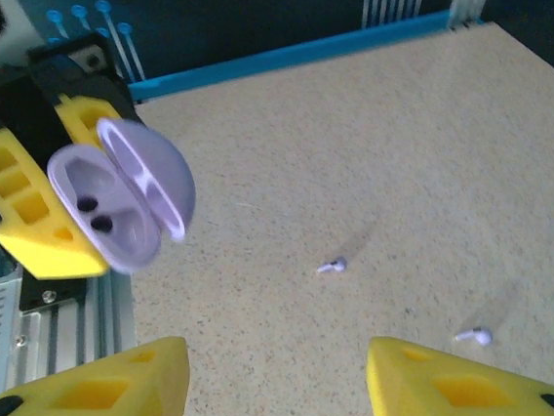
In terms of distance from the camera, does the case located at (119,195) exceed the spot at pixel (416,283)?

no

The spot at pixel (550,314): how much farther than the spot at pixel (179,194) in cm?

25.8

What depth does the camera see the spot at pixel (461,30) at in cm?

71.3

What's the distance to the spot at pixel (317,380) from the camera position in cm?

36.1

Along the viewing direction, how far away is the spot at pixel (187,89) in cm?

67.2

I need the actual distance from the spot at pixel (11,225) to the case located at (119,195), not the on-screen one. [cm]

3.8

